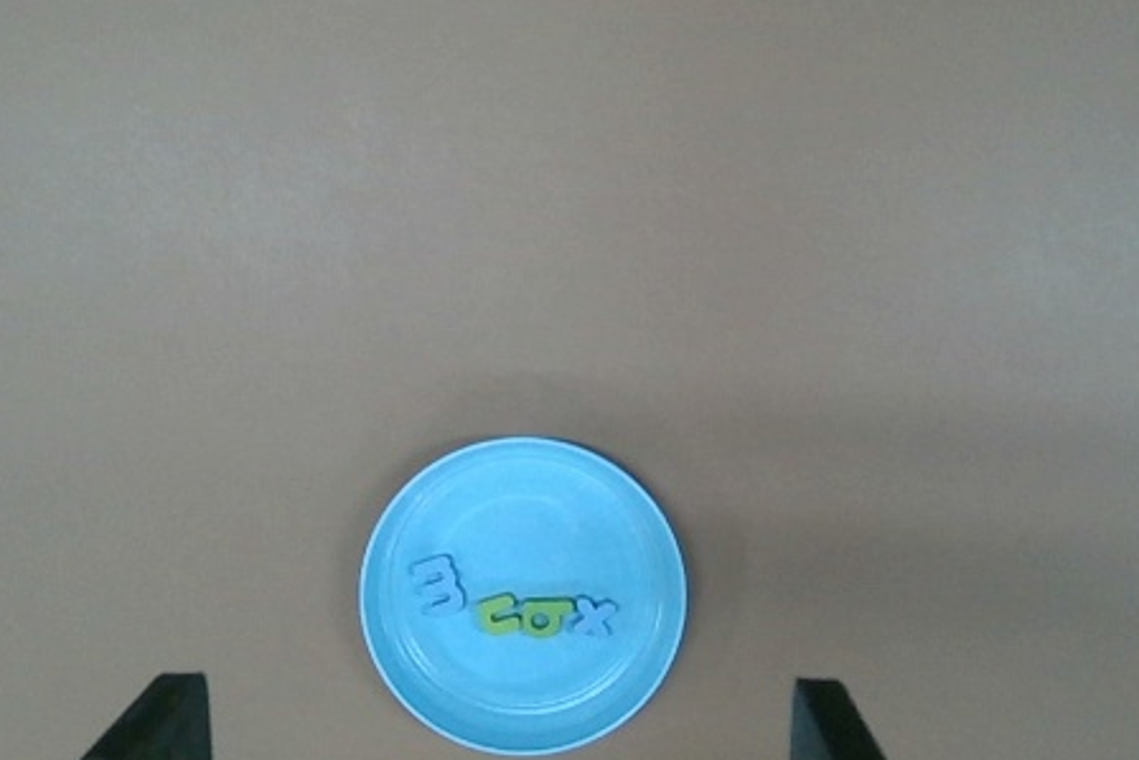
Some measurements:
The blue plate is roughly 20.1 cm across.
